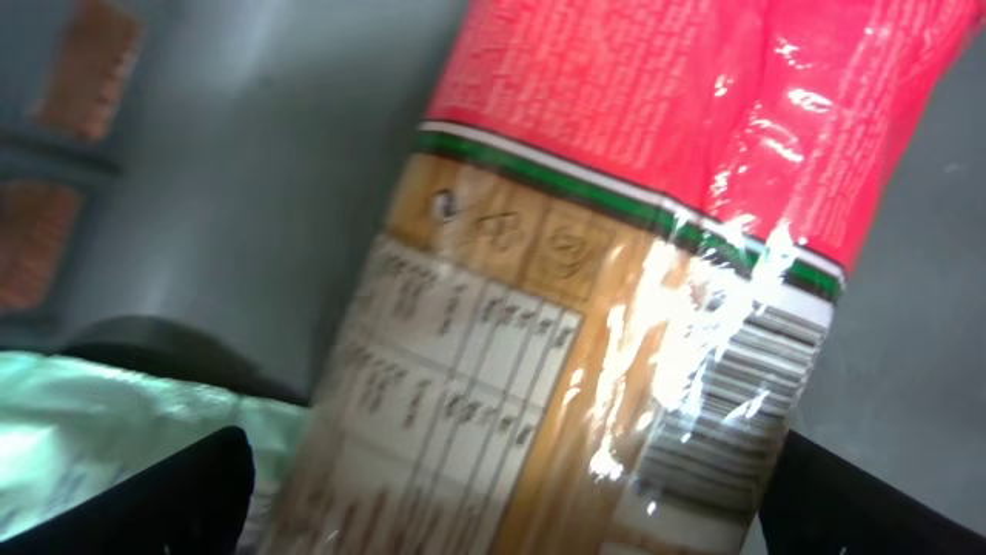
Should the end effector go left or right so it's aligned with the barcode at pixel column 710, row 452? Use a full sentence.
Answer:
With the gripper as reference, the barcode at pixel column 710, row 452 sits to the right.
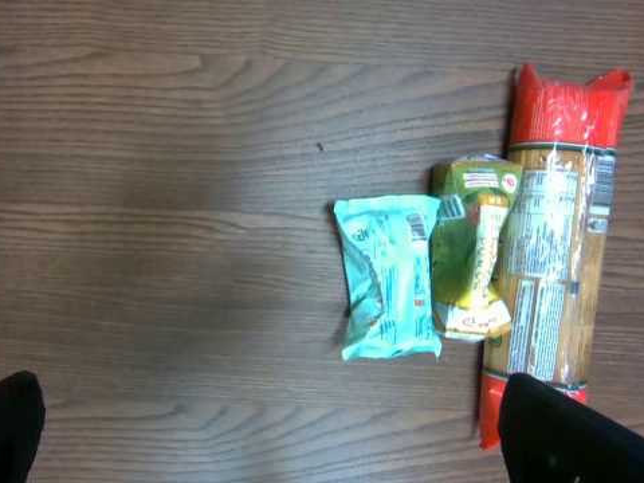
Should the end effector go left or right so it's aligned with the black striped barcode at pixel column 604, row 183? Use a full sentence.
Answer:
With the gripper as reference, the black striped barcode at pixel column 604, row 183 sits to the right.
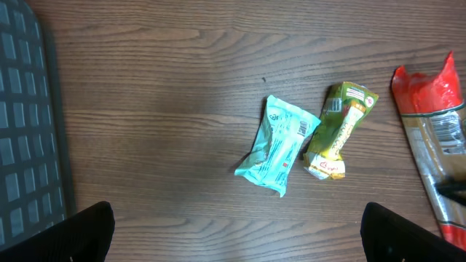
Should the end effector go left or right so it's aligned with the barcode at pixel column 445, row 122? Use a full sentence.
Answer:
With the gripper as reference, the barcode at pixel column 445, row 122 sits to the right.
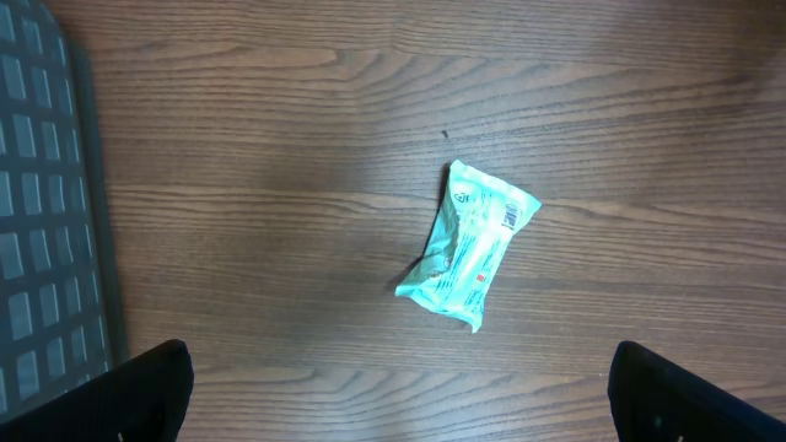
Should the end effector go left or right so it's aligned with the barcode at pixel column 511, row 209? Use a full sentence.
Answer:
With the gripper as reference, the barcode at pixel column 511, row 209 sits to the right.
